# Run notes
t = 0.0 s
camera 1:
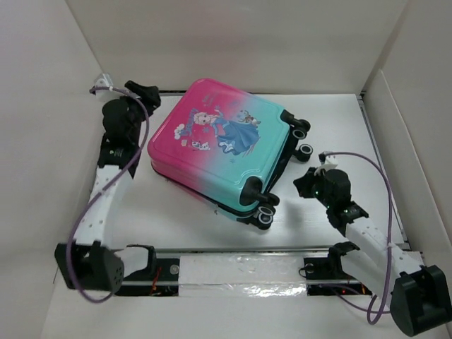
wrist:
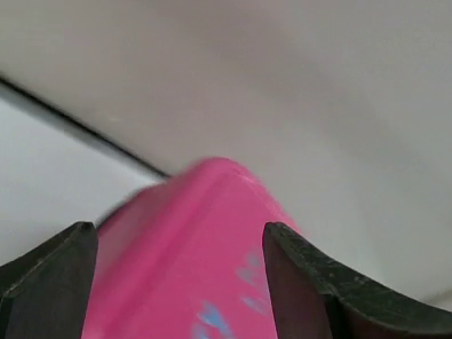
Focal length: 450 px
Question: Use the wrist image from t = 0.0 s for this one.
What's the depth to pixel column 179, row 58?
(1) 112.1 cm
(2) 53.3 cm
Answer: (2)

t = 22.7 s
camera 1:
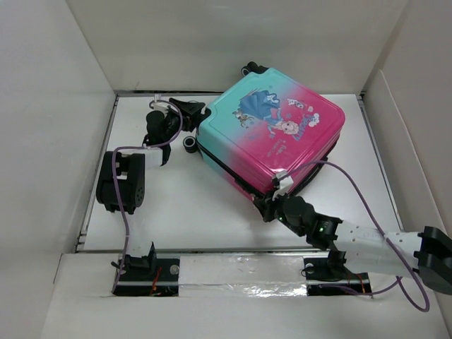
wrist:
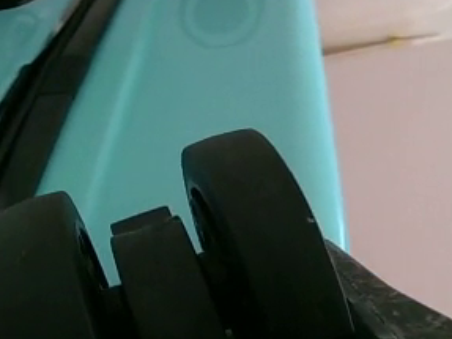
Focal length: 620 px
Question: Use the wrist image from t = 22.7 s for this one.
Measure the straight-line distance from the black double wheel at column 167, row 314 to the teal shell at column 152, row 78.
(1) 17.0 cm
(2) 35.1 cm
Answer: (1)

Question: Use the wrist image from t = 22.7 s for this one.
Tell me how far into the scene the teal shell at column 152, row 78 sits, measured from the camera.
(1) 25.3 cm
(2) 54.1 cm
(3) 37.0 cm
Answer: (1)

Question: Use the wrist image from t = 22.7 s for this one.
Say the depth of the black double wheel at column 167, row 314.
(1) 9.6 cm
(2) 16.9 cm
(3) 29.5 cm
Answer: (1)

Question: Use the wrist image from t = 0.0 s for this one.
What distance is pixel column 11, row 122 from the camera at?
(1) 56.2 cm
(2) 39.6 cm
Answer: (1)

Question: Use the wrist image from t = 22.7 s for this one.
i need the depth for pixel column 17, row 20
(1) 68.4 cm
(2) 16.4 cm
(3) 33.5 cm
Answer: (3)

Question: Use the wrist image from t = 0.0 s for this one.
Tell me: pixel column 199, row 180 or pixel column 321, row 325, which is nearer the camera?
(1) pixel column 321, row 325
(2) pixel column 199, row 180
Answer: (1)

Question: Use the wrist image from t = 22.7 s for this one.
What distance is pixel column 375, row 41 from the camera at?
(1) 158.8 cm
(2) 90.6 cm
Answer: (2)

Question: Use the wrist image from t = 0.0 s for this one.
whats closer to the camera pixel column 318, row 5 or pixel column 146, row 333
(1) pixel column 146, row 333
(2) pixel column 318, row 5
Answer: (1)

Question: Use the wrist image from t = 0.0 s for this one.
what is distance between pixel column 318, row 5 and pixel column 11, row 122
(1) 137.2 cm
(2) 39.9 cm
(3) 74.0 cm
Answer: (2)

